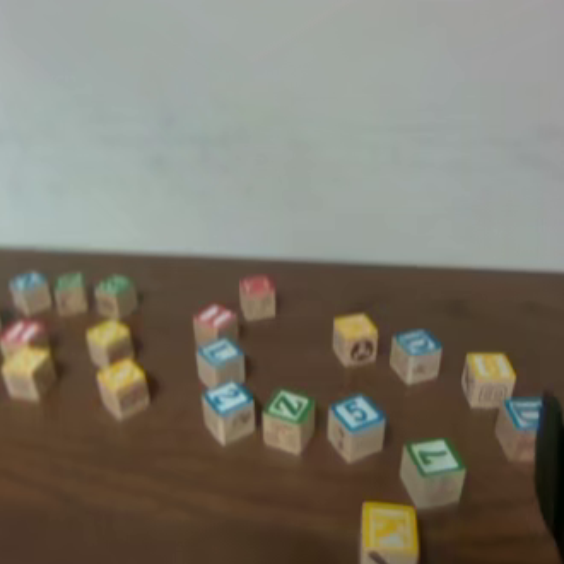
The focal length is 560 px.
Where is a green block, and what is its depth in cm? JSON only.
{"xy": [289, 405], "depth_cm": 40.2}
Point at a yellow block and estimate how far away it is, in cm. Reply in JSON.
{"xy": [387, 518], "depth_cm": 31.8}
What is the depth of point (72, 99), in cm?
59.9
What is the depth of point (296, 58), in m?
0.538
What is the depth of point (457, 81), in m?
0.521
